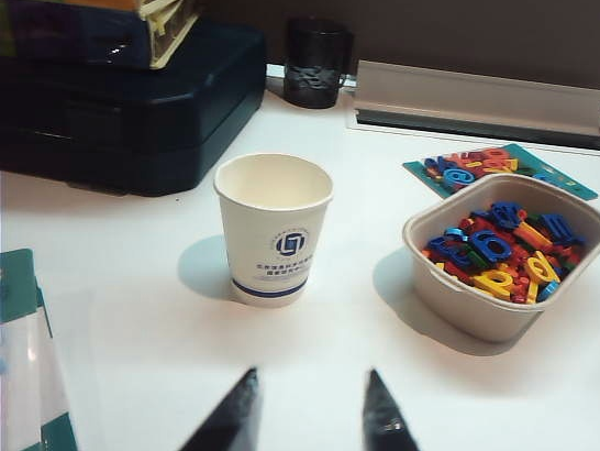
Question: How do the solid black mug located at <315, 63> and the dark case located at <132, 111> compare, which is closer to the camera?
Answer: the dark case

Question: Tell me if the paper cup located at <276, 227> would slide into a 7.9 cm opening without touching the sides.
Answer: yes

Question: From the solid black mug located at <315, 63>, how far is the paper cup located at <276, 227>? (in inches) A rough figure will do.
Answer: roughly 15 in

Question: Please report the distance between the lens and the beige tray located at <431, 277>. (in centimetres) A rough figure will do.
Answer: roughly 33 cm

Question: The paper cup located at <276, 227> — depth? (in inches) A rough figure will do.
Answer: roughly 12 in

